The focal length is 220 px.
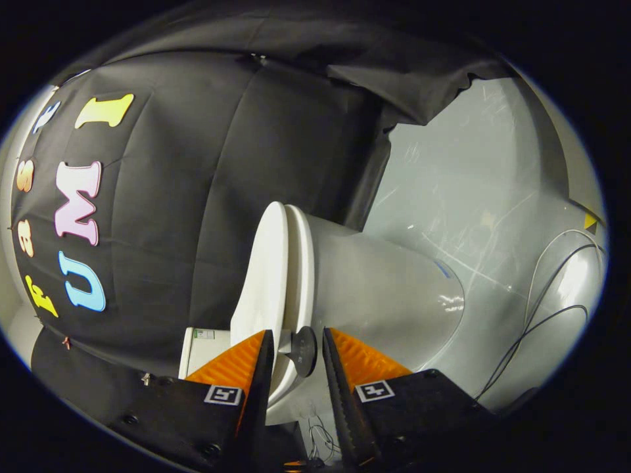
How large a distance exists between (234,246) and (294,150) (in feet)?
1.403

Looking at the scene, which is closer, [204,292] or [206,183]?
[206,183]

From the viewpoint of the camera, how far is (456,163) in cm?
37.3

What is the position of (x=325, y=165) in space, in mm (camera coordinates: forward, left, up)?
(724, -37, 286)

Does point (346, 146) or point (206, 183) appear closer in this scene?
point (206, 183)

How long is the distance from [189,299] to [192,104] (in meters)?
0.817

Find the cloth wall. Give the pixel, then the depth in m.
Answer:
[165, 217], 0.586 m

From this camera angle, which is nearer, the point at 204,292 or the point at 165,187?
the point at 165,187

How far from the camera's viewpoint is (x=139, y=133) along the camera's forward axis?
1.466 ft

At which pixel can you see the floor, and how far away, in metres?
(461, 196), 0.353 metres

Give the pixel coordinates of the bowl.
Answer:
(383,295)

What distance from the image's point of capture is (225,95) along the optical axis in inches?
20.30

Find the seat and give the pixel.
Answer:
[300, 263]

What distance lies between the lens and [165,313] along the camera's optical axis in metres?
0.677

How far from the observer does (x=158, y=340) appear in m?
0.693

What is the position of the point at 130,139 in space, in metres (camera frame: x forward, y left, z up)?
(0.441, 0.601, 0.389)

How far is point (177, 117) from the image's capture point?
48.5 cm

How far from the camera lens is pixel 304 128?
654 mm

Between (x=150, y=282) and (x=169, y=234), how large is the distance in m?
0.243

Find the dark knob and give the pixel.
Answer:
(303,350)

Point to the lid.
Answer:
(264,275)

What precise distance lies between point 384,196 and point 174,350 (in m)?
1.187

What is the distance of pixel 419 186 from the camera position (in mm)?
495
